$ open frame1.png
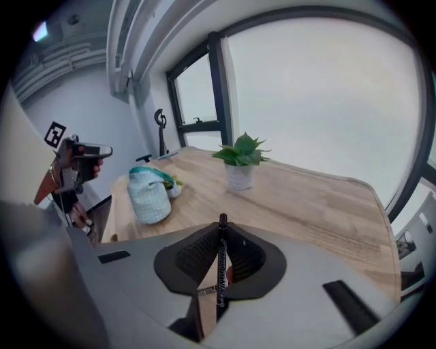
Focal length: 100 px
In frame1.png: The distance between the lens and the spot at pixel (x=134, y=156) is 1.658 m.
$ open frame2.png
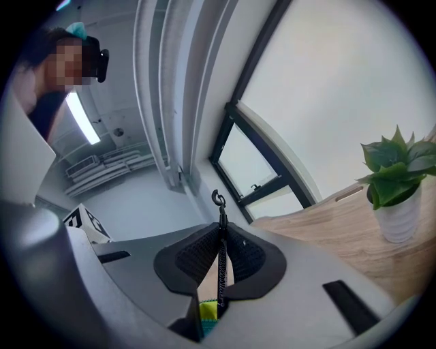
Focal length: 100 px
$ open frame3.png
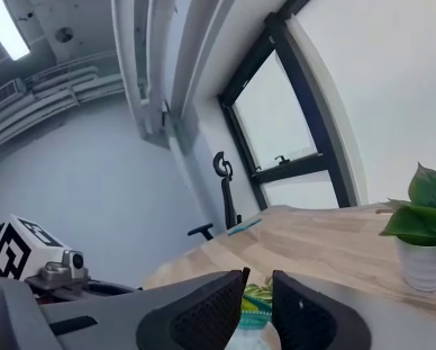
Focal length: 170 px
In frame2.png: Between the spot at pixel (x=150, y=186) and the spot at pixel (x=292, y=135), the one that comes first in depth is the spot at pixel (x=292, y=135).
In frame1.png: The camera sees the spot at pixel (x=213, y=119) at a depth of 1.057 m.
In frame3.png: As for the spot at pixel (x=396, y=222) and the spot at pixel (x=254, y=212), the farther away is the spot at pixel (x=254, y=212).
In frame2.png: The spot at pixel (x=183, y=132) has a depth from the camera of 1.235 m.
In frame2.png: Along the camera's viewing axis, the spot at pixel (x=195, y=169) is 1.709 m out.
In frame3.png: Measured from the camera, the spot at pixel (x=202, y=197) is 2.085 m away.
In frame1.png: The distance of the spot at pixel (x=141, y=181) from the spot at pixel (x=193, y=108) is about 1.254 m.
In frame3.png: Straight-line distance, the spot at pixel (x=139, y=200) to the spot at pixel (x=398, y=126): 2.519 m.
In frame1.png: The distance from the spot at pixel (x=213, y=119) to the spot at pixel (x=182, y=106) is 0.619 m.
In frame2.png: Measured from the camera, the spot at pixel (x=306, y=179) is 0.668 m away.
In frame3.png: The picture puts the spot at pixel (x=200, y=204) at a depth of 2.063 m.
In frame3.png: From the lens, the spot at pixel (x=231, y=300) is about 0.081 m away.
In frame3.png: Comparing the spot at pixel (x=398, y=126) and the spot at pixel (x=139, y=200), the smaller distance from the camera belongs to the spot at pixel (x=398, y=126).
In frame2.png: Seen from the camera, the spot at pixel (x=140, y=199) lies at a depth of 1.882 m.
